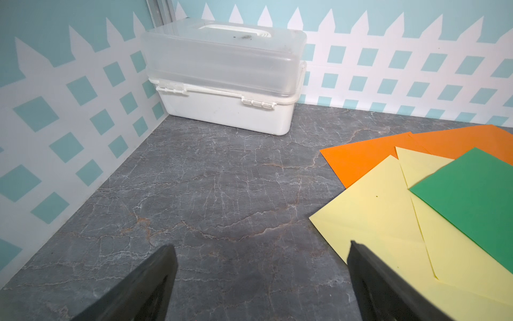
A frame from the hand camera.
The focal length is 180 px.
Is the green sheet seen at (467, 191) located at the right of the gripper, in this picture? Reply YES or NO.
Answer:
YES
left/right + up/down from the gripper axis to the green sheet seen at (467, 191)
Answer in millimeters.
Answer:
right by 289 mm; down by 65 mm
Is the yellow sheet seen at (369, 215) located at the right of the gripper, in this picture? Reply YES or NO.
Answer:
YES
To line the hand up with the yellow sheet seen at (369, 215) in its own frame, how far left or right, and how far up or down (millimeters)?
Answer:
right by 137 mm; down by 74 mm
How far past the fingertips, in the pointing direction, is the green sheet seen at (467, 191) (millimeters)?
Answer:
138 mm
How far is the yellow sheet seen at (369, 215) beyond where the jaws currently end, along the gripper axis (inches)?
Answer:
4.1 in
